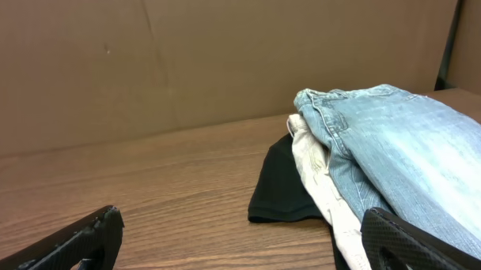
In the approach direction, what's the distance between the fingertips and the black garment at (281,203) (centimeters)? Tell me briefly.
20.5 centimeters in the pointing direction.
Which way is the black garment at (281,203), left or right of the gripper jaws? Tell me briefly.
Right, no doubt.
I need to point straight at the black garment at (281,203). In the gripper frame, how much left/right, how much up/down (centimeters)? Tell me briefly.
It's 5.3 centimeters to the right and 17.0 centimeters down.
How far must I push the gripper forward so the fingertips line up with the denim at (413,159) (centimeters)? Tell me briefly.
20.3 centimeters ahead.
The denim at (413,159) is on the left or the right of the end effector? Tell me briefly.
I'm going with right.
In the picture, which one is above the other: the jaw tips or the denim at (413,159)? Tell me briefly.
In the picture, the denim at (413,159) is above the jaw tips.
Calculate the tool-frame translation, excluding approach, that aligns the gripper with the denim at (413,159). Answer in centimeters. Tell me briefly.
You'd move 21.4 centimeters to the right and 9.9 centimeters down.
